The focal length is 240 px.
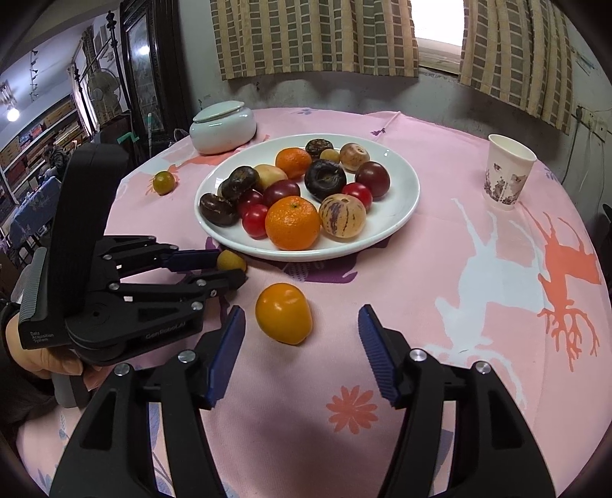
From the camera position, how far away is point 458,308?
6.09 inches

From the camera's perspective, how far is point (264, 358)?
0.153m

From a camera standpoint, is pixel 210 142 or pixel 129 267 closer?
pixel 129 267

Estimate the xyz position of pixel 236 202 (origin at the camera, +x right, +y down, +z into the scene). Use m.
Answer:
(-0.067, -0.049, 0.230)

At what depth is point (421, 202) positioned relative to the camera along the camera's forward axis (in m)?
0.247

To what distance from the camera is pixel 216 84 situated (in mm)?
1045

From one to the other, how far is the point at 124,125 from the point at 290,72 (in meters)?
1.375

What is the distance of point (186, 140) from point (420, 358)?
0.624 meters

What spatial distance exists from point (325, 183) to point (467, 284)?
174 millimetres

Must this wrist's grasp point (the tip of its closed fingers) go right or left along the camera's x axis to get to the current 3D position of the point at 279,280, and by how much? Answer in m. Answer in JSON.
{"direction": "left", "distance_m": 0.021}

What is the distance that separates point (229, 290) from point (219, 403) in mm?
92

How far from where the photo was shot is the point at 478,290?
0.161 m

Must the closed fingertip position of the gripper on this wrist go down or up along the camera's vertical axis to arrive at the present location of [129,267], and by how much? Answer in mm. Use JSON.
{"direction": "up", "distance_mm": 23}

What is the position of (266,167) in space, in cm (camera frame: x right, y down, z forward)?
(-4.2, -9.3, 25.1)

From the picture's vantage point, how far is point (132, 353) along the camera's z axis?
0.306 ft

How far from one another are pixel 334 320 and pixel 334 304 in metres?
0.014

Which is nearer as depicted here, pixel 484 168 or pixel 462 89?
pixel 484 168

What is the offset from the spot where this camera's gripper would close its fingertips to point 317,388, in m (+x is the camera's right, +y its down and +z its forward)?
(0.008, 0.054, 0.005)

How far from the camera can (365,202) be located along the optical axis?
22.2 cm

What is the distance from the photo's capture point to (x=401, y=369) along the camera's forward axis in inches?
2.87

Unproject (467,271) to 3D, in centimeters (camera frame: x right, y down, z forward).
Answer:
(14.9, 1.9, 17.6)

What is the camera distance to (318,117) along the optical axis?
47.4 centimetres

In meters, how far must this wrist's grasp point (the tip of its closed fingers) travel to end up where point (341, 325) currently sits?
0.047

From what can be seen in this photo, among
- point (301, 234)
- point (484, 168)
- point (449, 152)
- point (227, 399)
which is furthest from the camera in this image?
point (449, 152)

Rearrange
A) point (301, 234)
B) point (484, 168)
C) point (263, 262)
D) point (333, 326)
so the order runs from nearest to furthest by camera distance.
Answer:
1. point (333, 326)
2. point (301, 234)
3. point (263, 262)
4. point (484, 168)

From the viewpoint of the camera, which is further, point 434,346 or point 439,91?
point 439,91

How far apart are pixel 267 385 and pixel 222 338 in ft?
0.237
